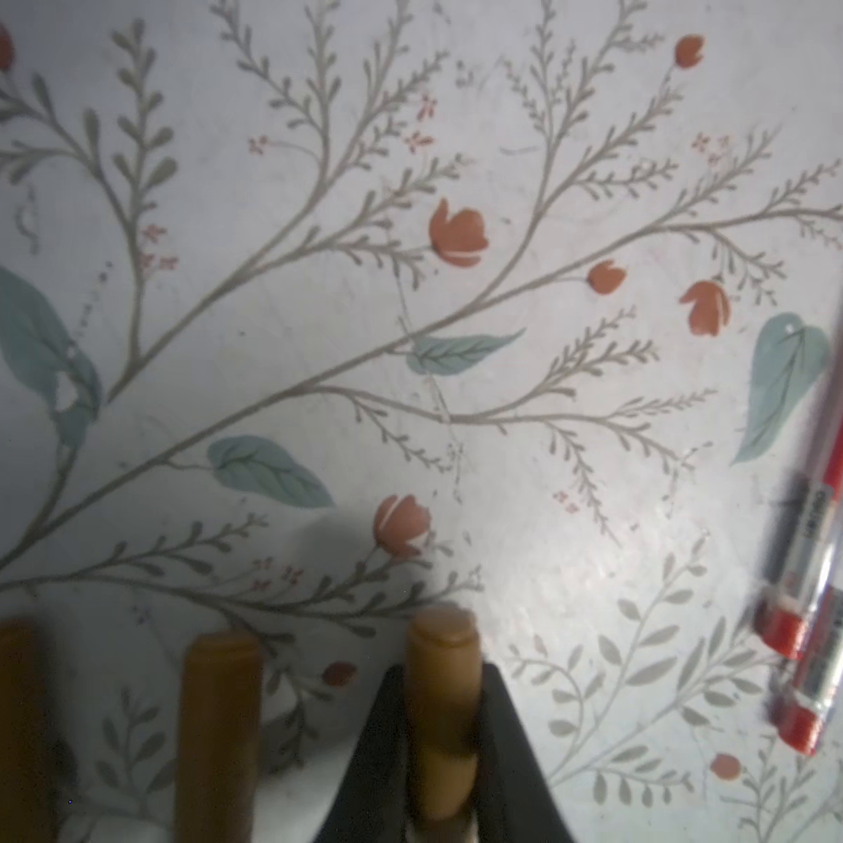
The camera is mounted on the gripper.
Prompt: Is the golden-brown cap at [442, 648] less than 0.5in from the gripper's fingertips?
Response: no

